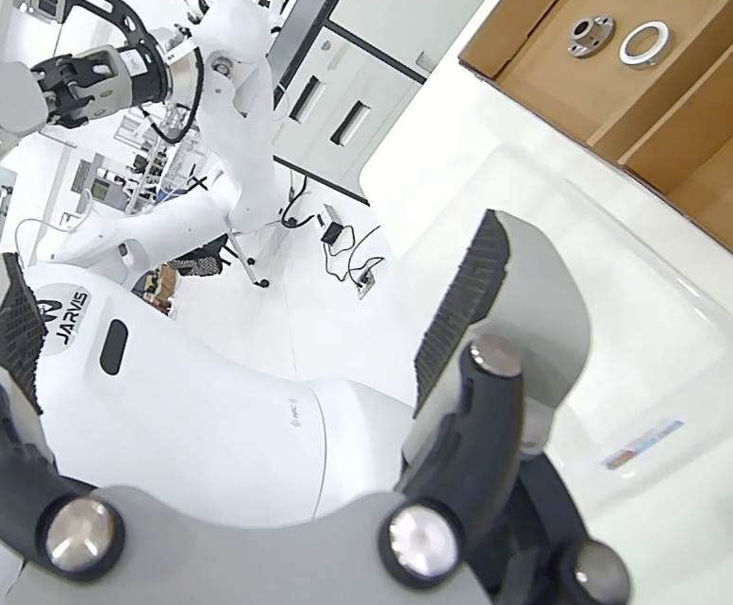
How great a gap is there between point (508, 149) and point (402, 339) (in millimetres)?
1327

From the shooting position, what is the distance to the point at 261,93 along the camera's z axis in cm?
48.6

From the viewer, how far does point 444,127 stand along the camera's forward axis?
2.534 ft

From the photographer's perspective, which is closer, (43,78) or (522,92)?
(43,78)

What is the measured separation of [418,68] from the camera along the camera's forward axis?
3.432 ft

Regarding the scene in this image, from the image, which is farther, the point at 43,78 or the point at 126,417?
the point at 126,417

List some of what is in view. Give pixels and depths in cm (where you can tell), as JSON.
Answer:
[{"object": "metal flange", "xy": [589, 34], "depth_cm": 56.3}, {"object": "small white ring", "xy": [647, 42]}]

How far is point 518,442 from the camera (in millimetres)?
76

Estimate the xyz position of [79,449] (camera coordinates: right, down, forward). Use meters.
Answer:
(-0.237, 0.126, 0.352)

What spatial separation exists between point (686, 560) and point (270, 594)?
1.371 feet

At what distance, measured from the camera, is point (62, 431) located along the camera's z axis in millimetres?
345

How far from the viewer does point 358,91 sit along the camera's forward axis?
1.031m

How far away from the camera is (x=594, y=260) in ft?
1.637

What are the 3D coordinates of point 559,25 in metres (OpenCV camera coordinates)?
(0.262, -0.372, 0.623)

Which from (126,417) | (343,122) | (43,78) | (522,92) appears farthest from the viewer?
(343,122)

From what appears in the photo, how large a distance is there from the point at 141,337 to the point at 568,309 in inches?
18.08

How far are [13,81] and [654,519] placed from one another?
609 mm

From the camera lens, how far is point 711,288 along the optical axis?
413 mm
